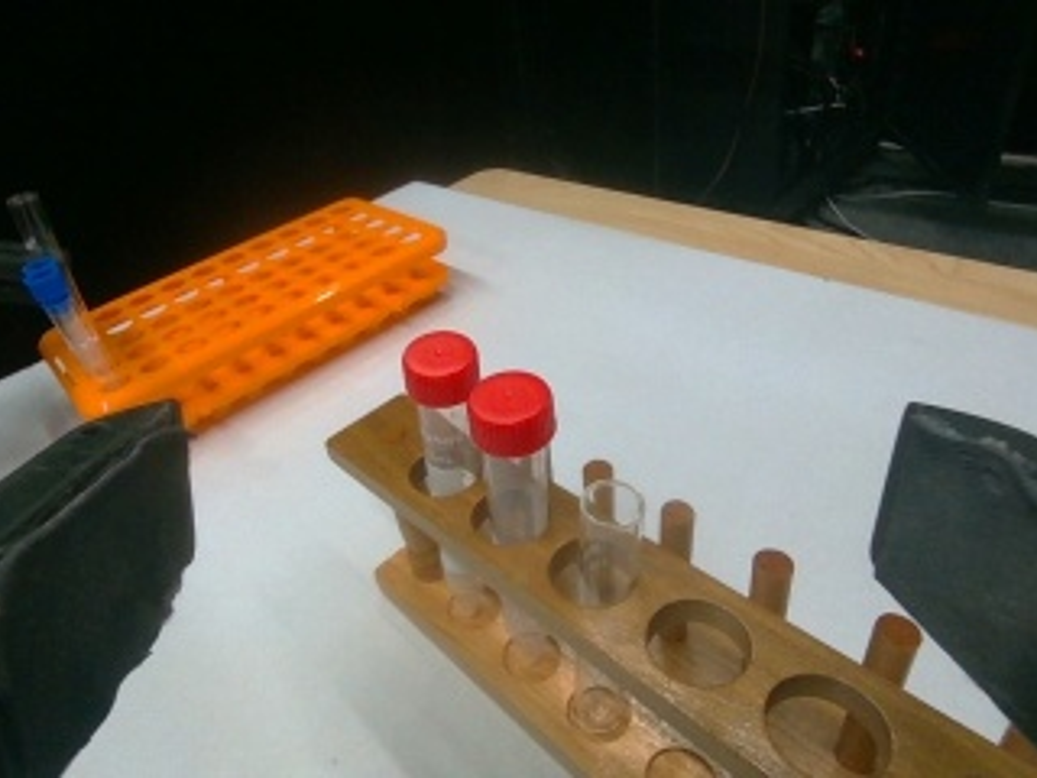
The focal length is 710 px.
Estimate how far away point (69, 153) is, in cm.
91.8
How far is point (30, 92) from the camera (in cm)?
86.0
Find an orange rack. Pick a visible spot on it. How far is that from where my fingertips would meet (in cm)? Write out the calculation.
Where the fingertips would meet: pixel (514, 429), depth ≈ 11.2 cm
Orange rack: pixel (218, 332), depth ≈ 40.6 cm
Ahead = object depth − fingertip depth = 40.6 − 11.2 = 29.4 cm
Right of the fingertips ≈ -14.7 cm
Down from the fingertips ≈ -3.9 cm
Straight-line distance = √(ahead² + right² + down²) = √(29.4² + (-14.7)² + (-3.9)²) = 33.1 cm
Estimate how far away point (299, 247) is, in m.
0.48
